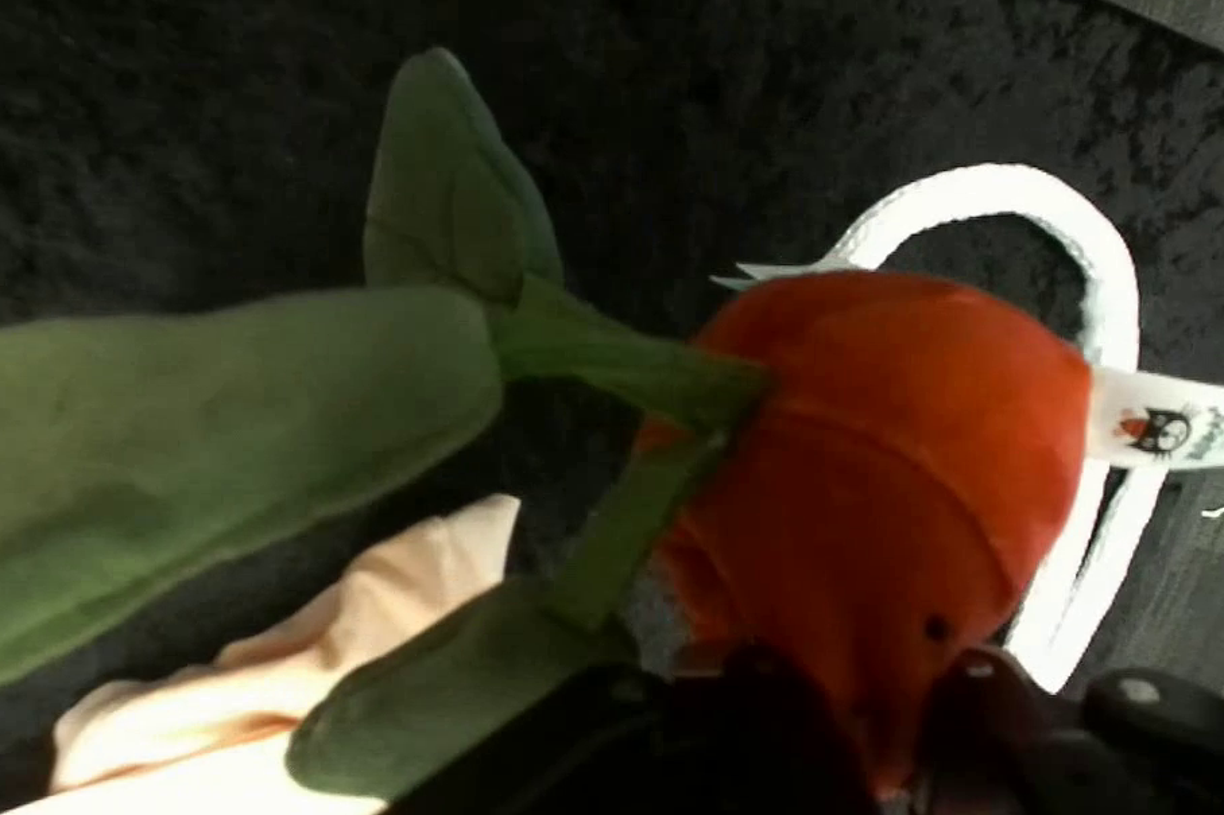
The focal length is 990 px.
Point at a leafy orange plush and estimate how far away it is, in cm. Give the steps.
Position in the image: (889, 415)
Edges: (746, 641), (977, 290)
Size in pixels = √((977 - 746)² + (641 - 290)²) = 420 px
True size ≈ 6.1 cm
Distance = focal length × true size / size in pixels = 990 × 6.1 / 420 = 14.4 cm
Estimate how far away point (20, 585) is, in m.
0.119
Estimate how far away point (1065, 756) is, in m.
0.101
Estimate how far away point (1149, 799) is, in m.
0.095
